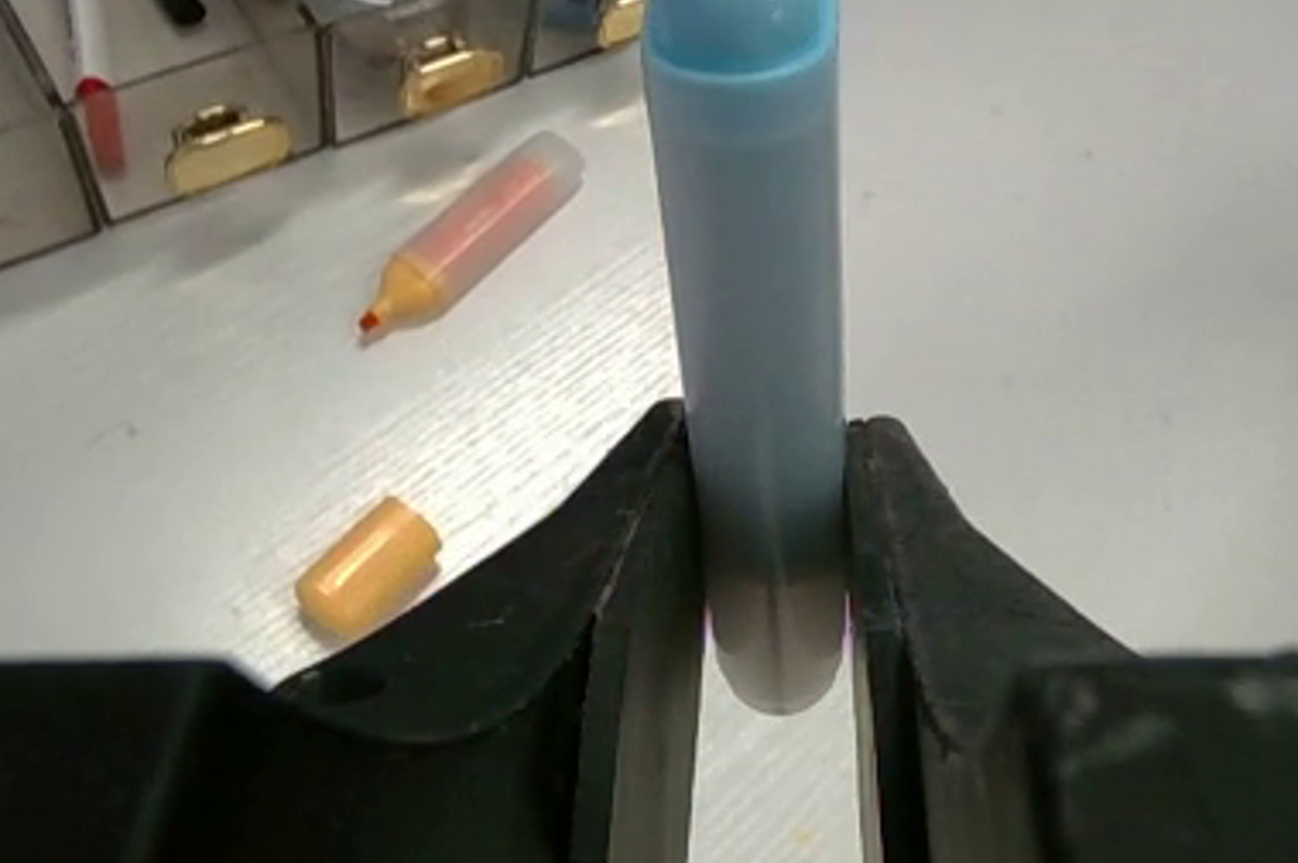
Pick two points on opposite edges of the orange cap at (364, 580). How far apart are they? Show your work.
True size ≈ 4.7 cm
Edge pixels: (308, 634), (427, 521)
Size in the image = √((427 - 308)² + (634 - 521)²) = 164 px
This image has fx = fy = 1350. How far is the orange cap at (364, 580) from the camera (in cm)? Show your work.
Distance = focal length · true size / size in the image = 1350 · 4.7 / 164 = 38.7 cm
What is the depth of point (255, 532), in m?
0.403
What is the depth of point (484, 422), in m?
0.441
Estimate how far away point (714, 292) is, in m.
0.105
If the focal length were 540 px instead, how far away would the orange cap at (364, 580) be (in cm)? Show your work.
Distance = focal length · true size / size in the image = 540 · 4.7 / 164 = 15.5 cm
